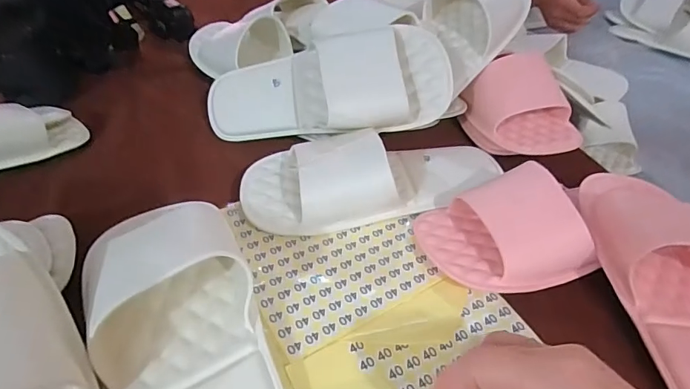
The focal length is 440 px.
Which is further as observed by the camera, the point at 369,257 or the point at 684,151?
the point at 684,151

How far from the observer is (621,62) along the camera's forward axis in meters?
0.89

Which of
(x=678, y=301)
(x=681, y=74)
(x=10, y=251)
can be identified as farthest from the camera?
(x=681, y=74)

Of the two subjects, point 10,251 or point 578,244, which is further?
point 578,244

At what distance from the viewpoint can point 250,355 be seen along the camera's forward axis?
0.28 m

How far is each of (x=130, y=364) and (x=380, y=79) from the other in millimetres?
299

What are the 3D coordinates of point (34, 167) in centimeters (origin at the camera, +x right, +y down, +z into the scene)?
(-29.1, -2.5, 41.3)

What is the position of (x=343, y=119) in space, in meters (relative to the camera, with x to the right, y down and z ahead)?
(-0.001, -0.067, 0.398)

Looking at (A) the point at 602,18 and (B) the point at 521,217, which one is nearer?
(B) the point at 521,217

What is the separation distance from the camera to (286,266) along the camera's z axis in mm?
351

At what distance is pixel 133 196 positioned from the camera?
42.6 centimetres

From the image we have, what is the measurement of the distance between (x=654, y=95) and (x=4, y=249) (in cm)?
96.5

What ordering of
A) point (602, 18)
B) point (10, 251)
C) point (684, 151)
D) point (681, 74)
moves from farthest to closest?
point (602, 18) > point (681, 74) > point (684, 151) > point (10, 251)

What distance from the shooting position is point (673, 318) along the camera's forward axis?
0.32 metres

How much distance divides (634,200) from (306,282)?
285 mm

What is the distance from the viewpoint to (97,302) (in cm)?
27.2

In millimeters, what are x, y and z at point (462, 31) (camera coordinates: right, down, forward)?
(133, -185, 499)

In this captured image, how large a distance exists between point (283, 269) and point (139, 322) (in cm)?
10.8

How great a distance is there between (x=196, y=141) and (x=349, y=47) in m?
0.19

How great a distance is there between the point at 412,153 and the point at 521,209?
134mm

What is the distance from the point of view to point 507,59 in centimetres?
48.5

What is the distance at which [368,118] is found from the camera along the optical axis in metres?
0.40

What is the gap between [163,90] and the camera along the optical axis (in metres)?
0.52
